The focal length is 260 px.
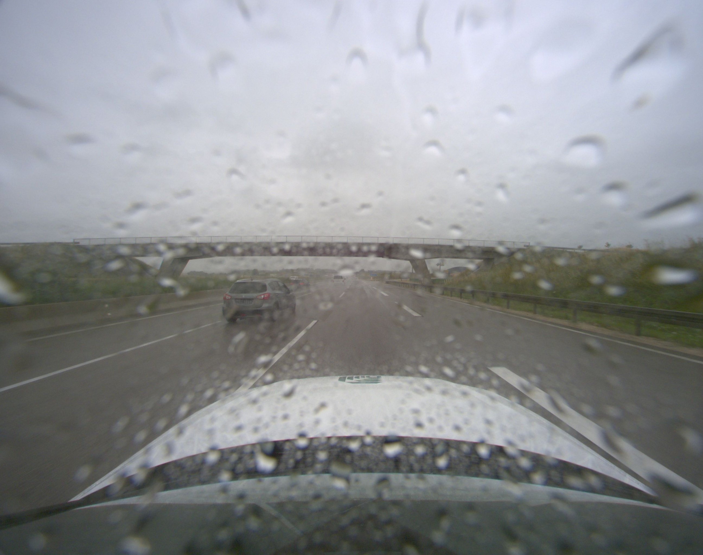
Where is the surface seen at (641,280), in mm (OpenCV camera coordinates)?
(11887, 168, 10980)

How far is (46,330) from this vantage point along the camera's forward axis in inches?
328

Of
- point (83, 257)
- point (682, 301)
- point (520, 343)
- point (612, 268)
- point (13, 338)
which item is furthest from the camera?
point (83, 257)

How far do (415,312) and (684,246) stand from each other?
13110 millimetres

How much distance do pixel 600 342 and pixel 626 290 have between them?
27.6ft

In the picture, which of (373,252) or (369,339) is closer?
(369,339)

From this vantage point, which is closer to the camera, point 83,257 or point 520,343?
point 520,343

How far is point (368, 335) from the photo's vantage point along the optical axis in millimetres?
6877

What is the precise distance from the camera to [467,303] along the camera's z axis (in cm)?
1480

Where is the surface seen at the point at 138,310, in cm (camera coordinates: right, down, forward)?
(-974, 155, 1177)

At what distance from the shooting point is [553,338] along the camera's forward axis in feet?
21.0

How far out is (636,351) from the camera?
5173mm

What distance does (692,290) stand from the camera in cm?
921

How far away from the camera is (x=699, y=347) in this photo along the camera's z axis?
19.0 feet

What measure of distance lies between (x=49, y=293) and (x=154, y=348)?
6.75 metres

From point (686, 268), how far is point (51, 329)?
22.2 metres

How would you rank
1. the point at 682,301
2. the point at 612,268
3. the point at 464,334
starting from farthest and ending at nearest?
the point at 612,268, the point at 682,301, the point at 464,334

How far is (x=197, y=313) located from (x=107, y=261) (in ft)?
175

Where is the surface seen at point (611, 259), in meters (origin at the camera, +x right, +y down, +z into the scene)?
(14.20, -0.92, 14.65)

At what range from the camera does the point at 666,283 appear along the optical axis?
10.1m

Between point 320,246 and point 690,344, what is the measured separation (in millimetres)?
40568

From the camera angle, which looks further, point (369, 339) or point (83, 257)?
point (83, 257)

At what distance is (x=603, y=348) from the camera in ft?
17.9
